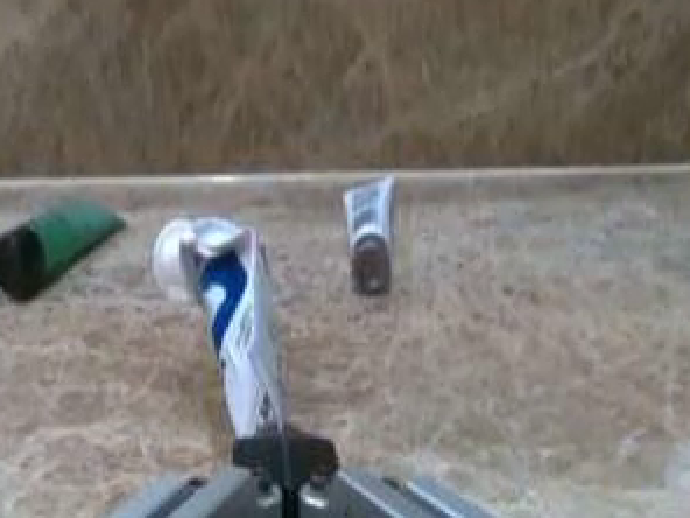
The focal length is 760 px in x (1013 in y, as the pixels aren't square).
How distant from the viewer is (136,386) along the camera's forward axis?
330mm

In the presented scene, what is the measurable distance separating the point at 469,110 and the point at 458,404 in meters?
0.265

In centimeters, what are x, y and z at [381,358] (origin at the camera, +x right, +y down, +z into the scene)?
(1.5, 3.5, 36.5)

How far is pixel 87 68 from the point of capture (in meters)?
0.505

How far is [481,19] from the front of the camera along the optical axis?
1.803 ft

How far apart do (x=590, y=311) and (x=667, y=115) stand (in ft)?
0.773

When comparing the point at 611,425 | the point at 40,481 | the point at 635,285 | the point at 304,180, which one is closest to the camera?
the point at 40,481

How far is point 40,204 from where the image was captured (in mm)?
491

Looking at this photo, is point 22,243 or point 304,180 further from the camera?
point 304,180

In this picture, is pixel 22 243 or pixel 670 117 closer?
pixel 22 243

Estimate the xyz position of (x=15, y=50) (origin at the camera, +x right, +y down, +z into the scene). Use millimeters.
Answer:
(-227, -107, 493)

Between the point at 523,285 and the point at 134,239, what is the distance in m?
0.227

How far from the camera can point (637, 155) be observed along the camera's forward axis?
60.2cm

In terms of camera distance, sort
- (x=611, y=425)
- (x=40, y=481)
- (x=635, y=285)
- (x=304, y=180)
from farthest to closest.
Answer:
(x=304, y=180), (x=635, y=285), (x=611, y=425), (x=40, y=481)

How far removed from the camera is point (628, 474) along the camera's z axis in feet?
1.012

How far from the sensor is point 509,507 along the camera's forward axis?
0.288m

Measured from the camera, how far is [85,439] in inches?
11.70

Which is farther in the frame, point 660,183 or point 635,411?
point 660,183

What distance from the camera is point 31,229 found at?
0.387 meters

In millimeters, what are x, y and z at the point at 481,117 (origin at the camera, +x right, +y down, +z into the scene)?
(97, -77, 570)

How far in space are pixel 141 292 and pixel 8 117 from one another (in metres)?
0.185

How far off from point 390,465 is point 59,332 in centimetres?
17.2

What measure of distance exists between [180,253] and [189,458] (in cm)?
6.3
